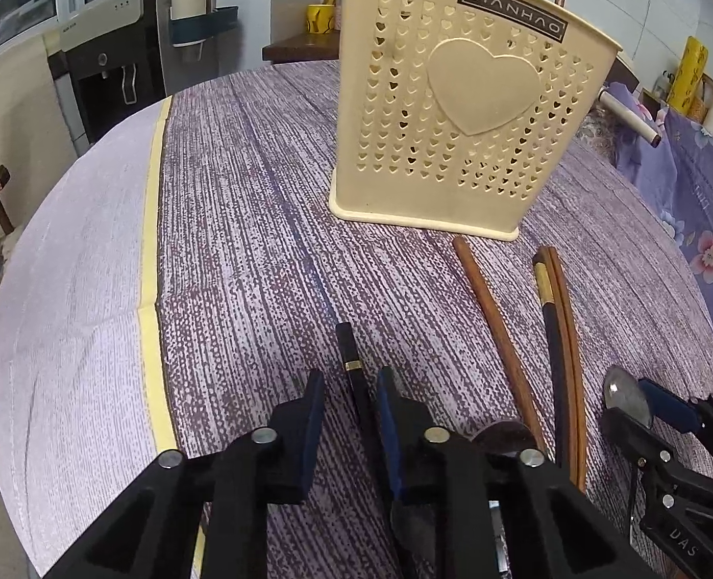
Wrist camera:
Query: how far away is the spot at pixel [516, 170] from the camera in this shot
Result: around 15.3 cm
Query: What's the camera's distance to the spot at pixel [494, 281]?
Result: around 17.3 cm
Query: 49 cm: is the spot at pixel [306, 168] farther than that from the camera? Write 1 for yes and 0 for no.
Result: 0
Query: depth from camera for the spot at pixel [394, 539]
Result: around 9.1 cm
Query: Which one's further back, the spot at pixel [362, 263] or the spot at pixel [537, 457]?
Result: the spot at pixel [362, 263]
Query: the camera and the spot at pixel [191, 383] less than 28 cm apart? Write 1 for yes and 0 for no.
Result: 1
